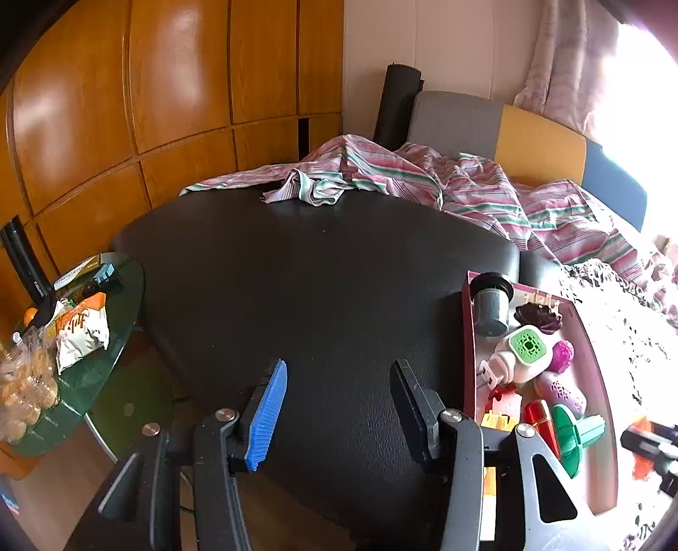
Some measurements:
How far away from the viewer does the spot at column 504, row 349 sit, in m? Estimated at 0.203m.
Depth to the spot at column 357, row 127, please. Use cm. Somewhere near 122.9cm.
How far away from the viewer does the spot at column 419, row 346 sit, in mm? It's about 257mm away.
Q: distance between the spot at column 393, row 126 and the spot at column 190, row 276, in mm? ~1060mm
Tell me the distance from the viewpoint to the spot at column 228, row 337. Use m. Somewhere near 0.263m.
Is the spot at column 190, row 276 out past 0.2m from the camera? Yep
